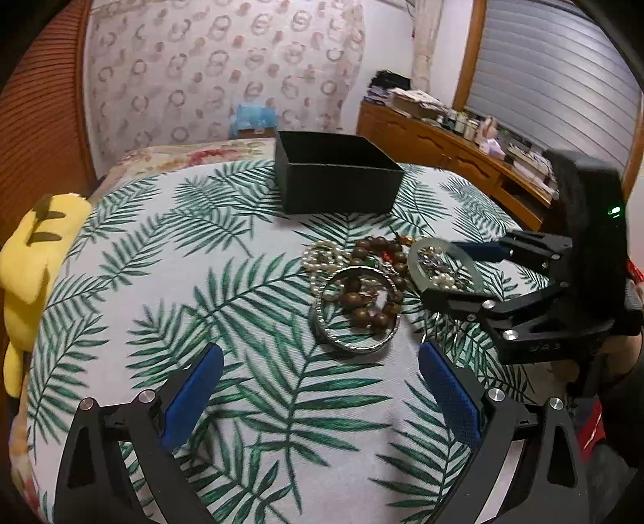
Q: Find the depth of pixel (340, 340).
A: about 6.3 in
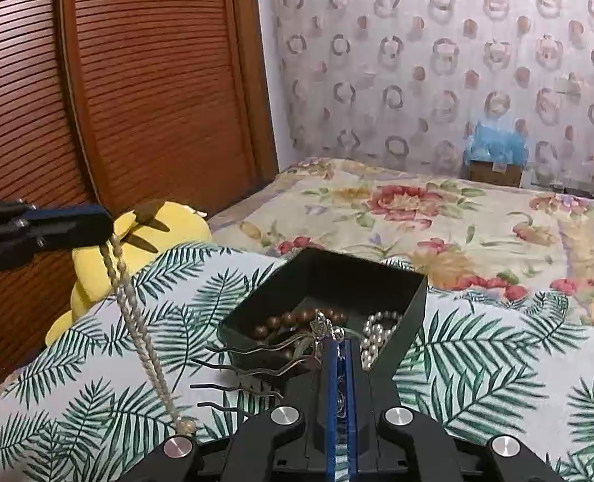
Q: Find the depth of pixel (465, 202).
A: about 43.9 in
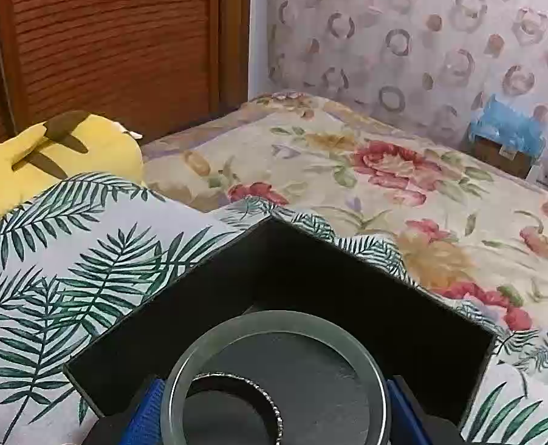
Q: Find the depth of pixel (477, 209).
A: about 35.0 in
